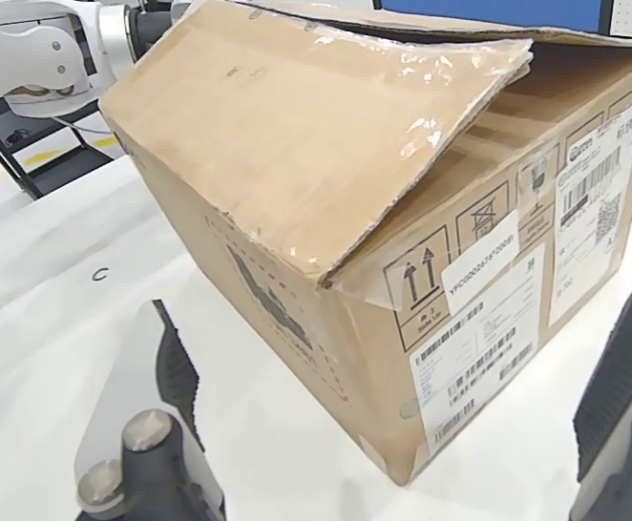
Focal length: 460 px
What distance is the surface at column 290, row 459 from the camera at (mm)? 292
distance camera the surface at column 487, row 328
Report lengths in mm. 230
I'd like the distance from the camera to the surface at column 267, row 508. Report lengths in mm. 274
